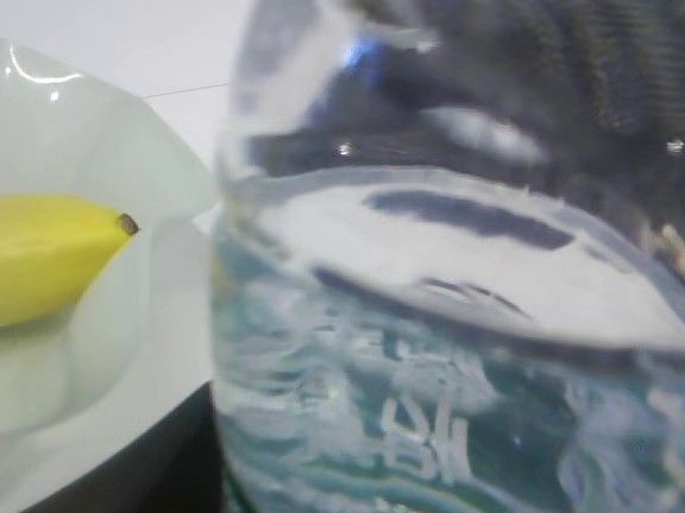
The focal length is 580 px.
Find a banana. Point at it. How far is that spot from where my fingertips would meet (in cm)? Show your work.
Where the fingertips would meet: at (391, 419), depth ≈ 12.0 cm
Banana: at (60, 238), depth ≈ 15.7 cm
Ahead = object depth - fingertip depth = 15.7 - 12.0 = 3.7 cm
Right of the fingertips ≈ -8.8 cm
Down from the fingertips ≈ -3.9 cm
Total distance = sqrt(ahead^2 + right^2 + down^2) = sqrt(3.7^2 + (-8.8)^2 + (-3.9)^2) = 10.3 cm
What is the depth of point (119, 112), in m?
0.199
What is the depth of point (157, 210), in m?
0.178
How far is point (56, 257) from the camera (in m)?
0.157
